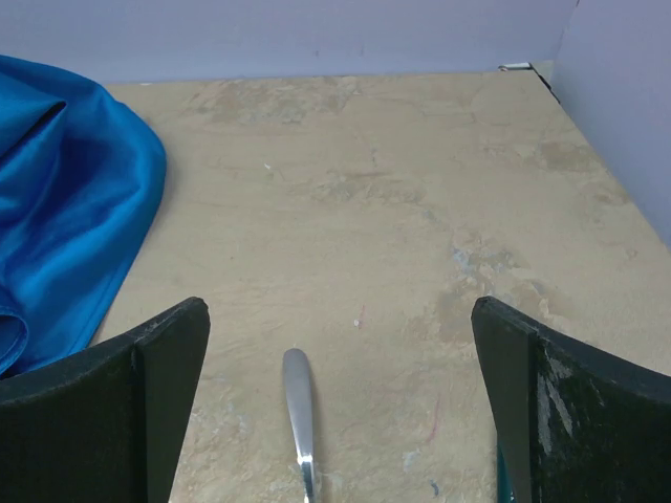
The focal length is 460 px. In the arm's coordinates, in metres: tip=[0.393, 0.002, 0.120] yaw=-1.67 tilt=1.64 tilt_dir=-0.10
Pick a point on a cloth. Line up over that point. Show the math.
Cloth: pixel (29, 161)
Where the gripper would land: (341, 437)
Error right in the picture ≈ -0.201 m
Error up in the picture ≈ 0.152 m
Picture right, in the arm's axes = (cos(yaw), sin(yaw)) = (cos(-1.67), sin(-1.67)) = (-0.099, -0.995)
Picture up, in the arm's axes = (-sin(yaw), cos(yaw)) = (0.995, -0.099)
Move = error right * picture right + error up * picture up = -0.201 * (-0.099, -0.995) + 0.152 * (0.995, -0.099) = (0.171, 0.185) m
New position = tip + move = (0.393, 0.002) + (0.171, 0.185) = (0.564, 0.187) m
Distance to move = sqrt(0.171^2 + 0.185^2) = 0.252 m
Lined up before moving (within 0.02 m)? 0.252 >= 0.02, so no
